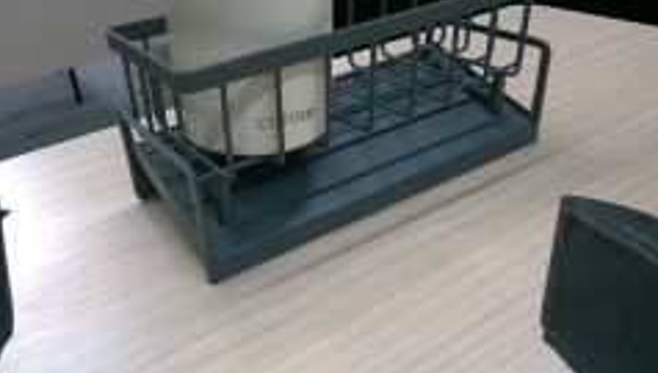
**Could you estimate how far the surface at column 192, row 285 is from the camera? Tell me briefly.**
Roughly 278 mm from the viewpoint.

**Could you estimate how far the surface at column 460, row 89 is from the camera? Tell me briefly.**
Roughly 400 mm from the viewpoint.

**Could you estimate how far the surface at column 548, row 111 is from the camera? Tell me briefly.**
Roughly 440 mm from the viewpoint.

**Could you estimate how far the surface at column 277, row 285 is from the camera? Tell me briefly.**
Roughly 279 mm from the viewpoint.

**Could you estimate how far the surface at column 617, row 23 is from the camera? Tell me briefly.**
Roughly 603 mm from the viewpoint.

**Could you estimate how far the surface at column 570, row 75 is from the camera? Tell me briefly.**
Roughly 496 mm from the viewpoint.

**The surface at column 15, row 111: more than 1000 mm from the lens or not?**
Yes.

